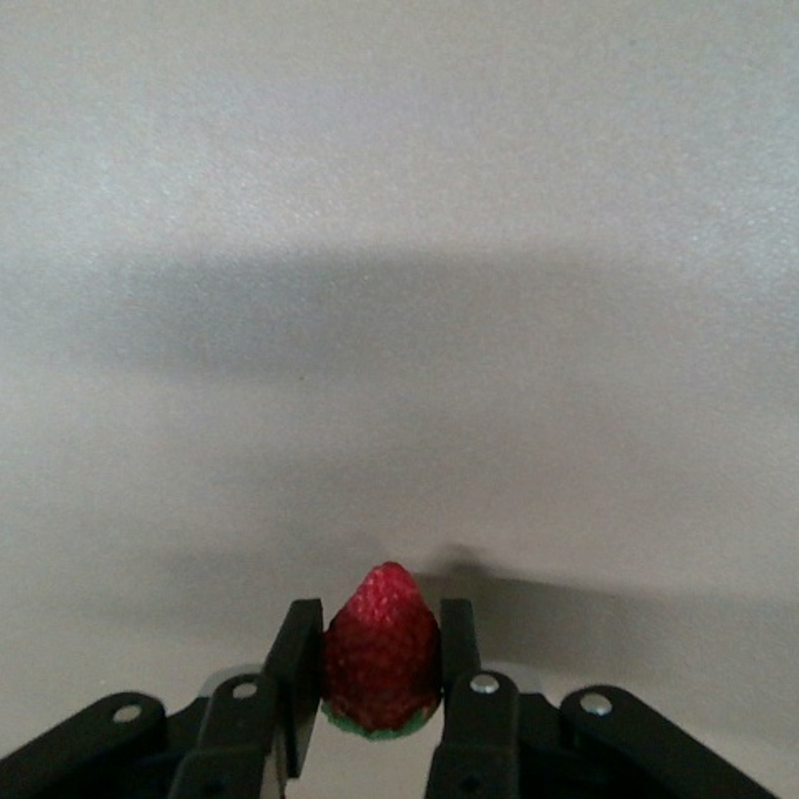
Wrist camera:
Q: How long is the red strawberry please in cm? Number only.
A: 3.6
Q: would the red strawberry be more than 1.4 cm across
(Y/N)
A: Y
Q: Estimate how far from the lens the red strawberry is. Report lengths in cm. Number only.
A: 14.0
